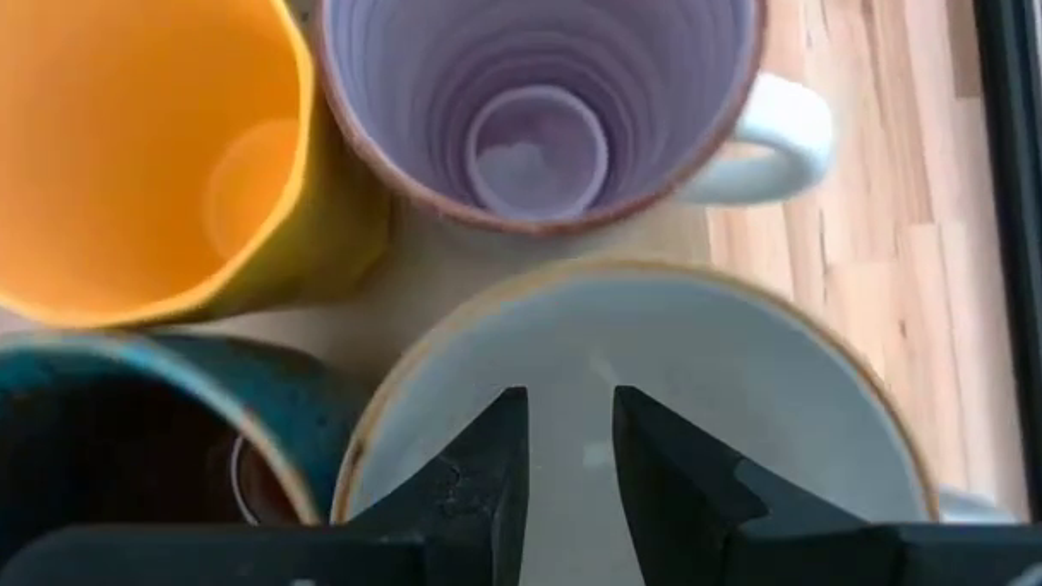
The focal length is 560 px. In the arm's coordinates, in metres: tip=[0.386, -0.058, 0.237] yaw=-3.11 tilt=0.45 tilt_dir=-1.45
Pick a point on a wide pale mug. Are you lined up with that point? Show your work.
Wide pale mug: pixel (700, 352)
Going straight down, the gripper lands at: (557, 376)
Gap right in the picture ~ 0.024 m
Gap up in the picture ~ 0.011 m
Picture right, in the arm's axes = (cos(yaw), sin(yaw)) = (cos(-3.11), sin(-3.11)) = (-1.000, -0.032)
Picture up, in the arm's axes = (-sin(yaw), cos(yaw)) = (0.032, -1.000)
Move = gap right * picture right + gap up * picture up = 0.024 * (-1.000, -0.032) + 0.011 * (0.032, -1.000) = (-0.024, -0.012) m
New position = tip + move = (0.386, -0.058) + (-0.024, -0.012) = (0.362, -0.070) m
Length of the move = sqrt((-0.024)**2 + (-0.012)**2) = 0.027 m
Lined up (within 0.02 m)? 0.027 >= 0.02, so no
